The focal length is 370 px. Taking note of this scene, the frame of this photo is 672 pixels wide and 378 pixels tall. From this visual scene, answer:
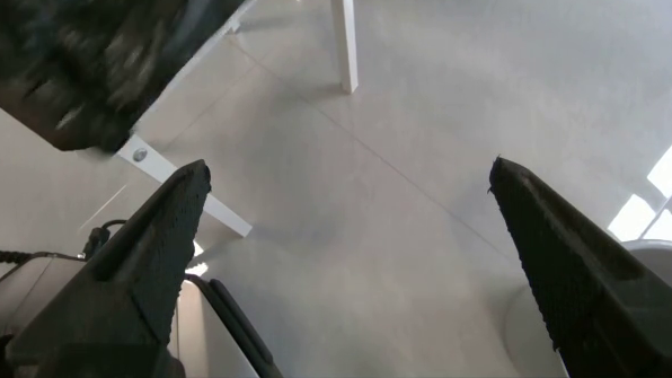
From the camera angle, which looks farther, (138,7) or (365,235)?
(365,235)

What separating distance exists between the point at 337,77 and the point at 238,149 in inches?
11.44

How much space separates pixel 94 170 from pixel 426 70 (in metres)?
0.84

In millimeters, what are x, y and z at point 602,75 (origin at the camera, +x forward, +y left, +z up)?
(810, -588, 251)

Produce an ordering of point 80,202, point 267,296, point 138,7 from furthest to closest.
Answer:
point 80,202
point 267,296
point 138,7

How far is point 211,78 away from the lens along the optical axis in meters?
0.91

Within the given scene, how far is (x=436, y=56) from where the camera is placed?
86.6 centimetres

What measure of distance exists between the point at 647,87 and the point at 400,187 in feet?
1.89

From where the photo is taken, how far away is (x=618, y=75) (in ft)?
2.65

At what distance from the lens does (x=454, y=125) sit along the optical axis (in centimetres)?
79.7

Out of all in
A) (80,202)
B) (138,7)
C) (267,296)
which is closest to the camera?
(138,7)

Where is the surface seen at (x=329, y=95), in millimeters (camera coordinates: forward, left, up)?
(856, 15, 219)

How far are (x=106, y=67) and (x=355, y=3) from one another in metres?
0.82

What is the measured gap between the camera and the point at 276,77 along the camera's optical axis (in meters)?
0.89

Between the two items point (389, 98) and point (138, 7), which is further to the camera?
point (389, 98)

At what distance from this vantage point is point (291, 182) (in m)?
0.79

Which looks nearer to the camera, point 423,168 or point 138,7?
point 138,7

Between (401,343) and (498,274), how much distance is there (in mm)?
219

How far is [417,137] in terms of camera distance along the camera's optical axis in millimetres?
795

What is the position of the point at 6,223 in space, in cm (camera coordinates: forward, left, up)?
(85.4, 80.3, -8.5)

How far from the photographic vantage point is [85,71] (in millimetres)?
272

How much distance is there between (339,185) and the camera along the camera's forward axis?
773mm

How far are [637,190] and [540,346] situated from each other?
36.5cm
